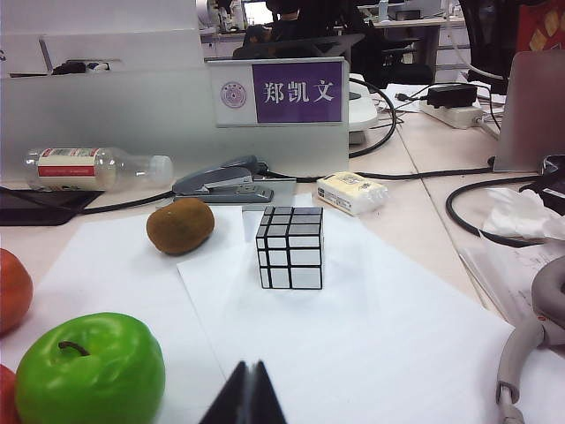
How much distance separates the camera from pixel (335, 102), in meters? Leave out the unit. 0.548
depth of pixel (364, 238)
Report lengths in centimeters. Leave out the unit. 44.4
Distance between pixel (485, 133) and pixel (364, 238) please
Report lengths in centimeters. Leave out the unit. 44.2
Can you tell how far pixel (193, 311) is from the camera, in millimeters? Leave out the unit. 355
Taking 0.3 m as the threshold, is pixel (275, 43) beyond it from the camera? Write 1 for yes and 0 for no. 1
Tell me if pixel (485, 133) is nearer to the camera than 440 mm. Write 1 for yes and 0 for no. 0
